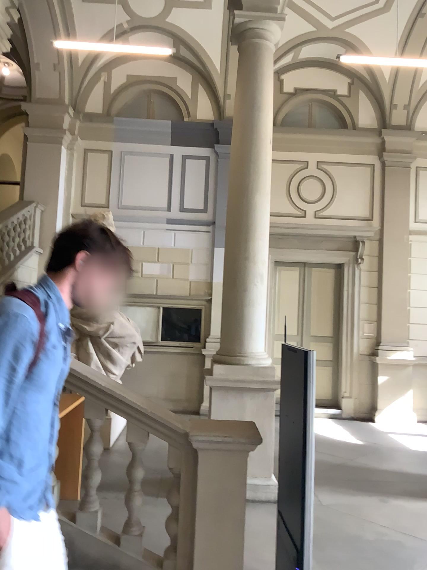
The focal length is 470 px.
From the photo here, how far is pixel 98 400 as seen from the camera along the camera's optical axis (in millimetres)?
2912

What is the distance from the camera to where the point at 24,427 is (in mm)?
1343

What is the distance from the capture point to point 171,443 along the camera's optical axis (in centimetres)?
293

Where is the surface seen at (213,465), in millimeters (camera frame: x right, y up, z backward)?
(5, -1114, -2836)

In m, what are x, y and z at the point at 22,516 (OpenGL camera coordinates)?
(-0.56, -0.70, -1.41)

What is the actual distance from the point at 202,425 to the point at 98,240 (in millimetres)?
1841

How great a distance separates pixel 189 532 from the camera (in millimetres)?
2850

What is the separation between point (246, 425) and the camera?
297 centimetres

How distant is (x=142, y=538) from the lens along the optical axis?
414cm

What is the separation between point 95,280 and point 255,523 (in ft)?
12.0

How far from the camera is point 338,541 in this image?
425 cm

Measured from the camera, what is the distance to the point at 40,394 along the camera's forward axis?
1.39 m

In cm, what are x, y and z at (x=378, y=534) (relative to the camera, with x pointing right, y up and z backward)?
(151, -233, -434)

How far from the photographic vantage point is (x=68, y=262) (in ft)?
4.70
